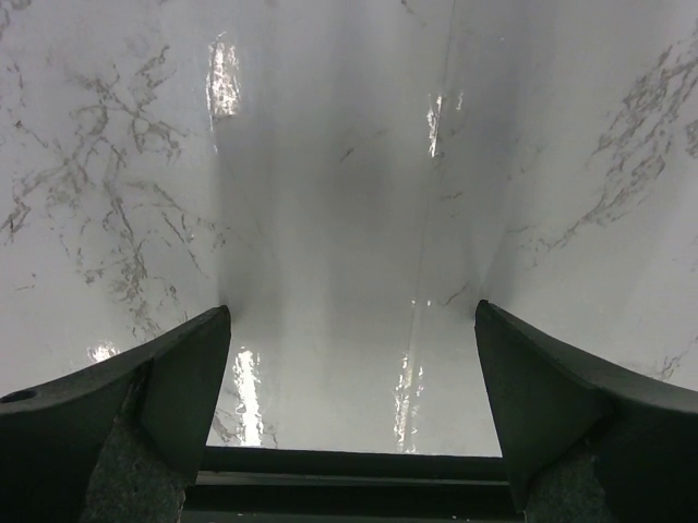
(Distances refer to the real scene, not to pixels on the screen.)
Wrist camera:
From point (82, 463) to point (148, 124) it is 9 centimetres.
Seen from the camera, point (84, 179) lies at a depth of 13 centimetres.
The actual distance between point (385, 120) and point (406, 495) is close to 17 centimetres.
In this image, the depth of point (385, 120) is roughly 12 centimetres.
The estimated depth of point (406, 495) from the camera is 20 centimetres.
Ranking point (82, 463) and point (453, 178) by depth, the farther comes out as point (453, 178).
